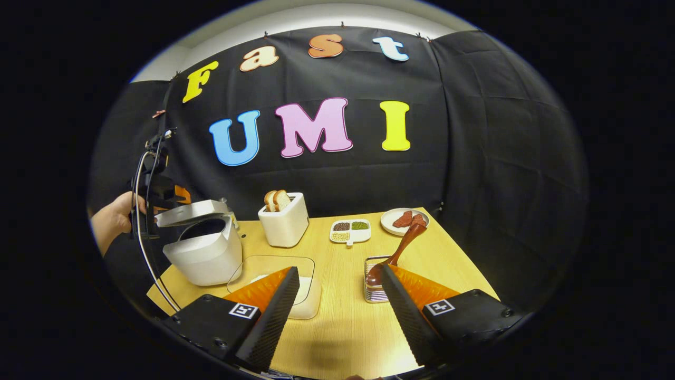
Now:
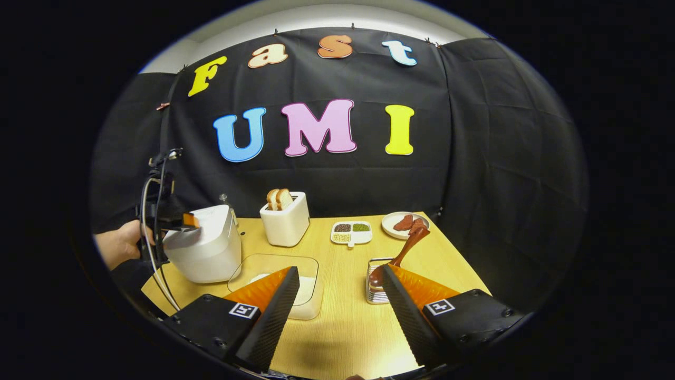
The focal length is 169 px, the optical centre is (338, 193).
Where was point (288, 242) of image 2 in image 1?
[287, 243]
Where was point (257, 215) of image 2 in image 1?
[256, 217]
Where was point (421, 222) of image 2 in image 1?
[420, 218]
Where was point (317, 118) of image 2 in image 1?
[311, 118]
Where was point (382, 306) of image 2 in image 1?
[380, 305]
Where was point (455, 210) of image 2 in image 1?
[456, 205]
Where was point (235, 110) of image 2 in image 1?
[229, 114]
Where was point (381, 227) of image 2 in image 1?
[380, 225]
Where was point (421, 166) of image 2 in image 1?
[419, 161]
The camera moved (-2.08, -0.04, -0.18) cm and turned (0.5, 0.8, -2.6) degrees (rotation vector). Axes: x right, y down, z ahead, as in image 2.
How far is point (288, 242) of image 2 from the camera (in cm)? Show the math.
Same point in image 1: (287, 243)
Lens distortion: too large to triangulate
Depth by eye ~ 57.0 cm
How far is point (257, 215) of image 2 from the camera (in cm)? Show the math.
Same point in image 1: (256, 217)
Lens distortion: too large to triangulate
Depth by eye ~ 89.0 cm
